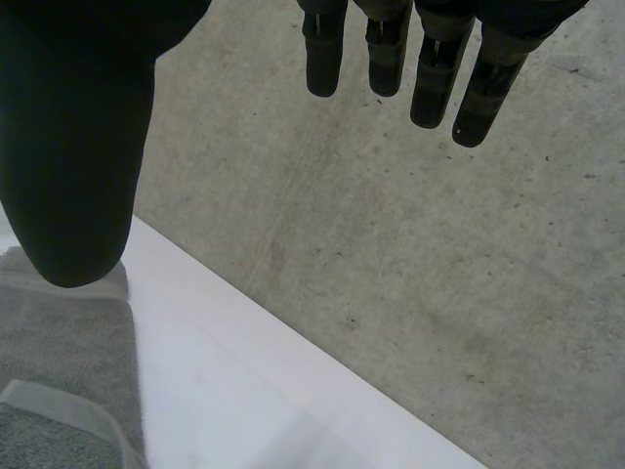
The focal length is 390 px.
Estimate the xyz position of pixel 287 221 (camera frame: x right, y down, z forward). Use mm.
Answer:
(-40, -19, 711)

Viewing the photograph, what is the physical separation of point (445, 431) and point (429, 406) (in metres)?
0.04

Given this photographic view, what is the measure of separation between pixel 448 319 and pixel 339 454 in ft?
0.85

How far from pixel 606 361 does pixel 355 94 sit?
54.0cm

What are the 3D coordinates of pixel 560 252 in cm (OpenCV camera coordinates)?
(35.5, 3.0, 53.9)

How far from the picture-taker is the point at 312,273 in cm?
69.4

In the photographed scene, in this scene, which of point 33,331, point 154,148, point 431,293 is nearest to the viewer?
point 33,331

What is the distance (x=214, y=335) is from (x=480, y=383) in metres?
0.42

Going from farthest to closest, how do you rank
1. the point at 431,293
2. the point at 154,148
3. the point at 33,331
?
1. the point at 154,148
2. the point at 431,293
3. the point at 33,331

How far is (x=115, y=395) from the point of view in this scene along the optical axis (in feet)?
1.42

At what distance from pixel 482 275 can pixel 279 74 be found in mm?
492

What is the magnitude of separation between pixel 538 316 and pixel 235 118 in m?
0.62

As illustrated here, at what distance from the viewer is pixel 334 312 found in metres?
0.68

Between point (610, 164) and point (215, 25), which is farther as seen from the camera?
point (215, 25)

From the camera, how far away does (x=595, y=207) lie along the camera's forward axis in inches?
20.51

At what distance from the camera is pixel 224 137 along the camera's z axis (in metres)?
0.76

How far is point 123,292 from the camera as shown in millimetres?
588

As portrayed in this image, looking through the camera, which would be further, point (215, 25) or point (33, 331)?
point (215, 25)

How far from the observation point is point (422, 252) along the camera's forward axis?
61.6cm

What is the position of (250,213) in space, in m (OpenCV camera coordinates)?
(-0.113, -0.034, 0.743)

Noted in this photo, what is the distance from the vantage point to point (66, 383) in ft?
1.36

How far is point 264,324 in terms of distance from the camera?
68.2 centimetres

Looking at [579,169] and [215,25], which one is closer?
[579,169]
